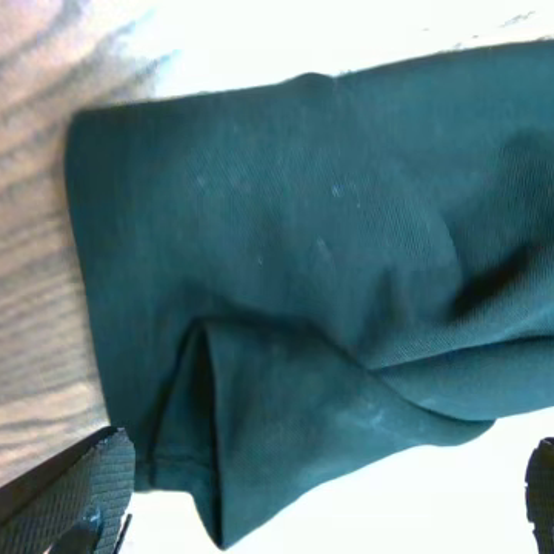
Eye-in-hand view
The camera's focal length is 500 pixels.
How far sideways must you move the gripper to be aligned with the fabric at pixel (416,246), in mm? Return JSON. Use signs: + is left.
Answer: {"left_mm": -31}
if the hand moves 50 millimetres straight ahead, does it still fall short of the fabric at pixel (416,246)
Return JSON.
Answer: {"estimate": true}
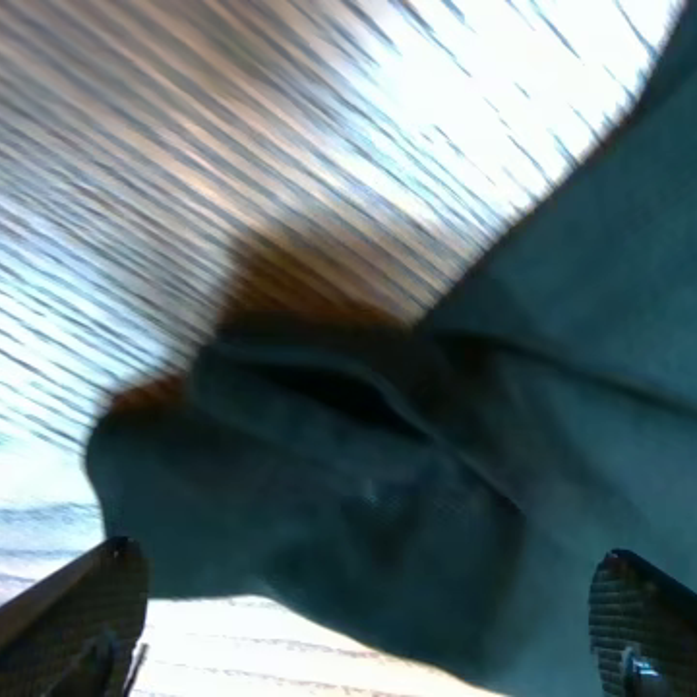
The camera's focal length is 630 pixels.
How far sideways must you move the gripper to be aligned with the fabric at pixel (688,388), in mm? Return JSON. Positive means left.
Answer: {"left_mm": -66}
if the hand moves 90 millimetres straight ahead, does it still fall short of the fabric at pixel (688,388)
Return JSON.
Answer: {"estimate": false}
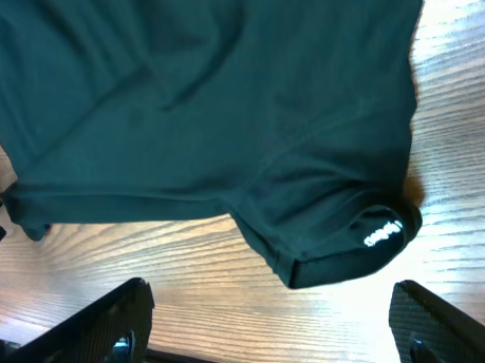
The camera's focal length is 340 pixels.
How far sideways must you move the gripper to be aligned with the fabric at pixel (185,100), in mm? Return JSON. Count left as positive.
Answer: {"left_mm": 72}
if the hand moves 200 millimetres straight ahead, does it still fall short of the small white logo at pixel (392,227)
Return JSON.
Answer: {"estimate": false}
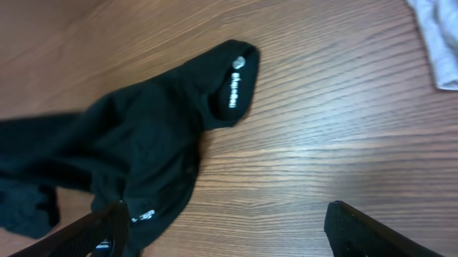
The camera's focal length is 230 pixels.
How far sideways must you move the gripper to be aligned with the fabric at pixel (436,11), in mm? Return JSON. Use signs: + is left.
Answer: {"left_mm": -201}
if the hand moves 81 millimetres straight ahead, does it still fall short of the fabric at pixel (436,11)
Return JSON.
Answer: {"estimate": true}
